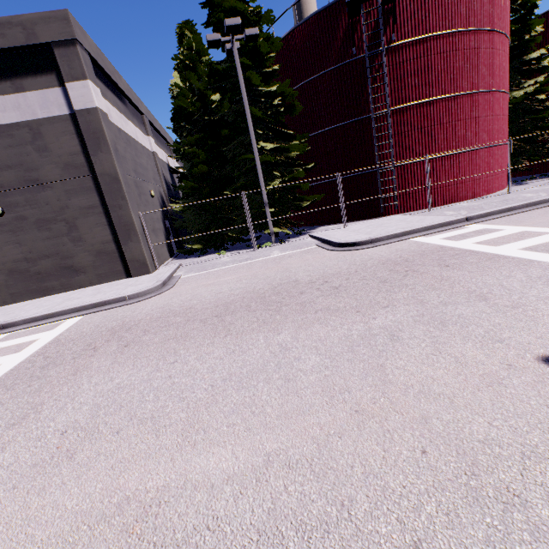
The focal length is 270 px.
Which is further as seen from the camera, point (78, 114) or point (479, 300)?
point (78, 114)

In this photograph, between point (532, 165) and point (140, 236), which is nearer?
point (140, 236)

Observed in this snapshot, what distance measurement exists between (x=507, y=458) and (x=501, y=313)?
287 cm

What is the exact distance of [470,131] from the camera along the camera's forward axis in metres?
16.4

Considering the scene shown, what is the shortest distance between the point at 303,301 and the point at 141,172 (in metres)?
14.6

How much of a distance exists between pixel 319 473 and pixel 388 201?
17.6 m

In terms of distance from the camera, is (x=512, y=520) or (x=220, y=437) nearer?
(x=512, y=520)

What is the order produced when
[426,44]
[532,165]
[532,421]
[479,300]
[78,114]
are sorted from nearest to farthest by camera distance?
[532,421]
[479,300]
[78,114]
[426,44]
[532,165]

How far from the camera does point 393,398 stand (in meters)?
3.18

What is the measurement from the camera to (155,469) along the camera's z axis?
2.89 m

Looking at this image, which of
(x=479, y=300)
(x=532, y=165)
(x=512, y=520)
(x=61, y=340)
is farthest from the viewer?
(x=532, y=165)

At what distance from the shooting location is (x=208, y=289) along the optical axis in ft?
31.2

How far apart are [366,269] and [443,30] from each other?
1605 centimetres

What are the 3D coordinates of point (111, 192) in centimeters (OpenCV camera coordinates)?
(-739, -372, 1248)

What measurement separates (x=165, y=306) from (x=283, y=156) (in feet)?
38.1

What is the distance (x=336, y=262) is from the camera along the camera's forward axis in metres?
9.50

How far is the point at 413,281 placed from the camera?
6453 millimetres

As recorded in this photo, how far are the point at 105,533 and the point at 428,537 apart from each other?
8.52 ft

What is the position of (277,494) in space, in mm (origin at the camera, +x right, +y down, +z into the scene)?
(26, 1921, 2396)

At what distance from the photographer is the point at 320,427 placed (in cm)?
299

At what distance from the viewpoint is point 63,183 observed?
1230cm

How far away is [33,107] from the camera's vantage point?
11.5m

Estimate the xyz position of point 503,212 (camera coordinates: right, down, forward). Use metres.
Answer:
(9.64, -2.62, 11.58)
